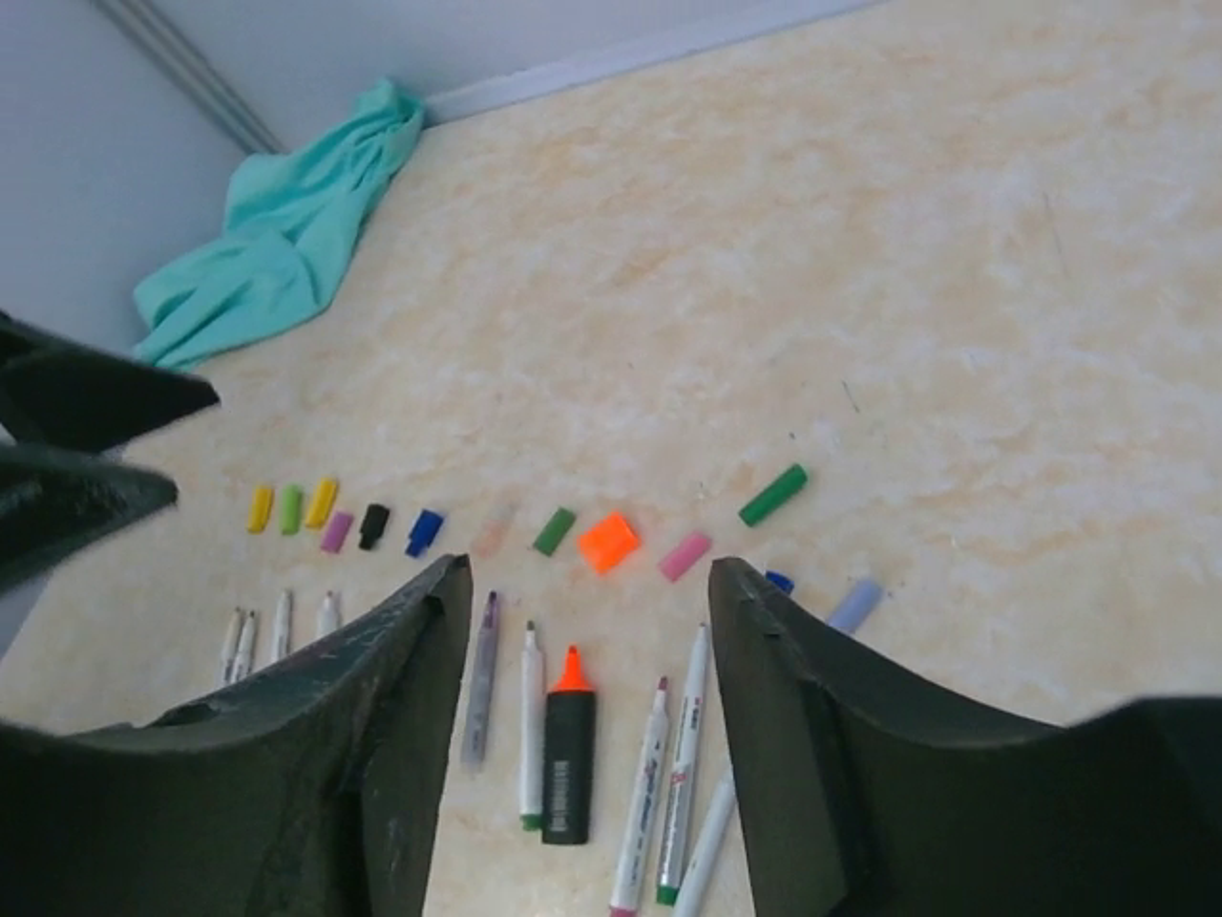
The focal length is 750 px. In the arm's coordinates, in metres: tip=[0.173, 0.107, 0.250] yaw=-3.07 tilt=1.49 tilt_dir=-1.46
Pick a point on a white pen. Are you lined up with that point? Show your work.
White pen: at (631, 874)
Where the gripper would land if lowered vertically: (827, 795)
Gap right in the image ≈ -0.093 m
Gap up in the image ≈ -0.027 m
Image right, in the arm's axes = (cos(yaw), sin(yaw)) = (cos(-3.07), sin(-3.07)) = (-0.997, -0.072)
Image up, in the arm's axes = (-sin(yaw), cos(yaw)) = (0.072, -0.997)
Move = gap right × image right + gap up × image up = -0.093 × (-0.997, -0.072) + (-0.027) × (0.072, -0.997) = (0.091, 0.034) m
New position = tip + move = (0.173, 0.107) + (0.091, 0.034) = (0.264, 0.141) m
Length of the move = √(0.091² + 0.034²) = 0.097 m
Lined up (within 0.02 m)? 0.097 ≥ 0.02, so no
